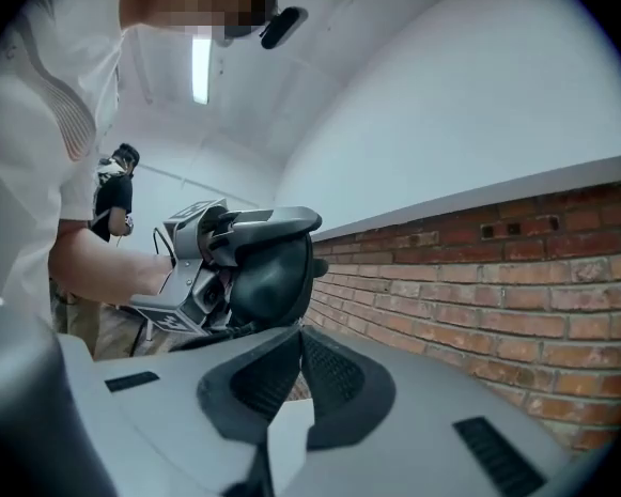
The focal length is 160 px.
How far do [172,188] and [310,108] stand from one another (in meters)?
2.150

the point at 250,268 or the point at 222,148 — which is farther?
the point at 222,148

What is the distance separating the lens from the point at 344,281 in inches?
30.77

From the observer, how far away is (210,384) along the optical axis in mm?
41

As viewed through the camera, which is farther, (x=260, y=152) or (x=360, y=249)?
(x=260, y=152)

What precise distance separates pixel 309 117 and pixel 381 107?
1.420 m

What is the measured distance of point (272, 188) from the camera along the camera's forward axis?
259.5 centimetres

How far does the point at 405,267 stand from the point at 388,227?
0.652 feet

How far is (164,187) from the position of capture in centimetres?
170.3

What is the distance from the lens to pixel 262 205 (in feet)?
8.114

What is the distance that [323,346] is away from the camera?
0.080 meters

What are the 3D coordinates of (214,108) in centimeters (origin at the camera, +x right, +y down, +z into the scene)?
(-136.9, -203.2, 165.8)

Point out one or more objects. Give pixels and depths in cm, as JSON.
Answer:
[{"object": "case", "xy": [274, 275], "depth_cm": 11.5}]

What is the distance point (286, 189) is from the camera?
1954 mm

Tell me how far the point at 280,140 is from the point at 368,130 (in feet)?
6.277

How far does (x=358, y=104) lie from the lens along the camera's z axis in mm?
923

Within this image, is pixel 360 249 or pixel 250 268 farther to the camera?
pixel 360 249

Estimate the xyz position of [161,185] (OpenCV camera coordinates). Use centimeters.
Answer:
(-209.3, -89.3, 168.4)
